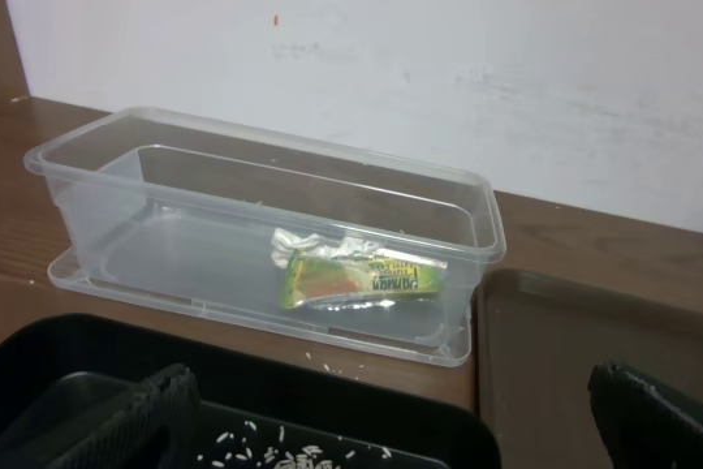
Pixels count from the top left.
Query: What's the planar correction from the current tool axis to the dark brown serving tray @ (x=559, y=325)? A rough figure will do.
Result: To center the dark brown serving tray @ (x=559, y=325) on the tool axis, the gripper moves 0.15 m to the right and 0.17 m down.
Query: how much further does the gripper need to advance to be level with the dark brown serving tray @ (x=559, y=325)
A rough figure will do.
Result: Along the tool axis, the dark brown serving tray sits beyond the tool tip by 0.24 m.
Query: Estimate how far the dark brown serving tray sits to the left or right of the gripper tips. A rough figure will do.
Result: To be in line with the dark brown serving tray, the fingertips should slide 0.15 m to the right.
